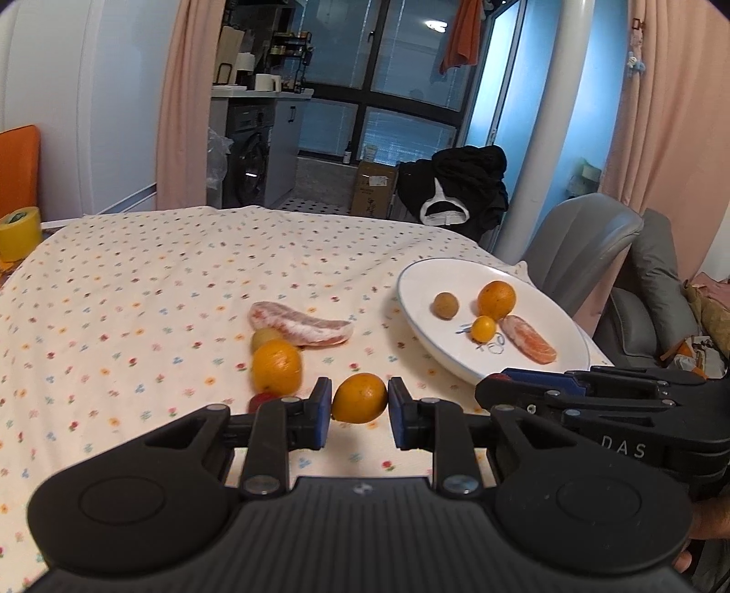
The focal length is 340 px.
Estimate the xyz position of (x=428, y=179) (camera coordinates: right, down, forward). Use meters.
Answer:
(0.242, -0.459, 1.162)

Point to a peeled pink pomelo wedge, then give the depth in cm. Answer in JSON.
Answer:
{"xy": [301, 325], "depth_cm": 26.2}

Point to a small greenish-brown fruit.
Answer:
[264,337]

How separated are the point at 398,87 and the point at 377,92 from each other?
17.6cm

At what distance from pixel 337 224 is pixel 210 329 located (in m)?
0.30

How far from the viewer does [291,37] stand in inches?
79.19

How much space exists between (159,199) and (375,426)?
1.16 m

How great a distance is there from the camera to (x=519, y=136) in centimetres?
134.1

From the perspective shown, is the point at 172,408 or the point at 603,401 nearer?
the point at 603,401

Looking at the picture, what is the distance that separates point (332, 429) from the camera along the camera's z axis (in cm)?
21.3

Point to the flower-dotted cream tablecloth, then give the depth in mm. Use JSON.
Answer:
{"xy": [137, 273], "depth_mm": 301}

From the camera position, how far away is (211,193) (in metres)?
1.39

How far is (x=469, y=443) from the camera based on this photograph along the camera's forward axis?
0.08 metres

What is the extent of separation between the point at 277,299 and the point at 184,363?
116mm

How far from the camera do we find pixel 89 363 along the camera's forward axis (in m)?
0.20

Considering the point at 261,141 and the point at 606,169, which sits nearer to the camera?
the point at 606,169

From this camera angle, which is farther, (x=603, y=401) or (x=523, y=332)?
(x=523, y=332)

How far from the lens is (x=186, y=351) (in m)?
0.24

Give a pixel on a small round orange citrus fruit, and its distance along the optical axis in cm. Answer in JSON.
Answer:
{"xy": [360, 397], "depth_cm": 13.9}

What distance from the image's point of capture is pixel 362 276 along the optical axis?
37.5 cm

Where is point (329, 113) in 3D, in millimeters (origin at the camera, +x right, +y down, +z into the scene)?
(-265, -1573, 2466)
